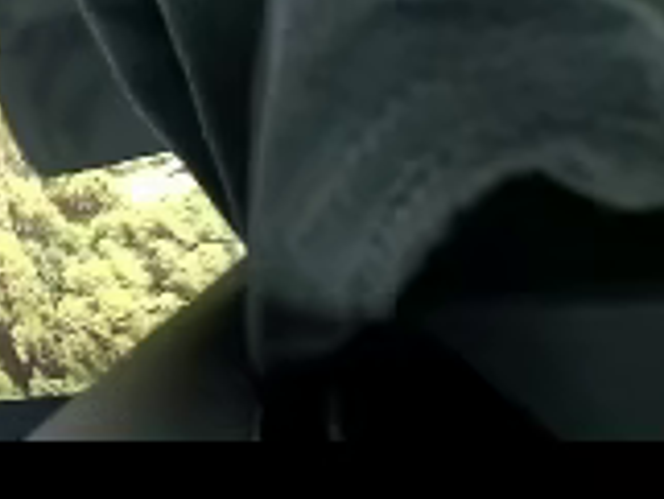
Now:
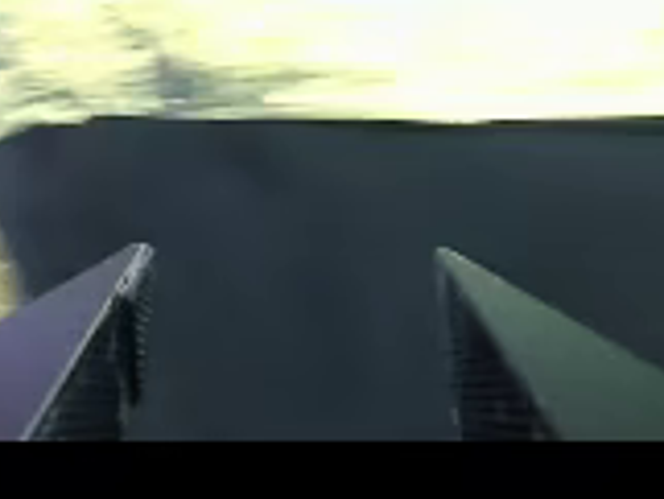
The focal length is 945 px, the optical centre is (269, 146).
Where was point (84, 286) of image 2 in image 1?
on the gripper
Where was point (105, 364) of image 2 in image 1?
on the gripper
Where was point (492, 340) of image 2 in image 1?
on the gripper
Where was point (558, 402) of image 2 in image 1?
on the gripper
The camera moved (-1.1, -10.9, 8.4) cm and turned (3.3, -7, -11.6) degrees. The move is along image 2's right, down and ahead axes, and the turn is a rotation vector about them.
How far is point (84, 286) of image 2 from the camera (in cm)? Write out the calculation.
Same point in image 1: it moves with the camera, so can't triangulate
Depth by eye ~ 14.1 cm
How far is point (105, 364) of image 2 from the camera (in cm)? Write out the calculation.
Same point in image 1: it moves with the camera, so can't triangulate
Depth by eye ~ 14.4 cm
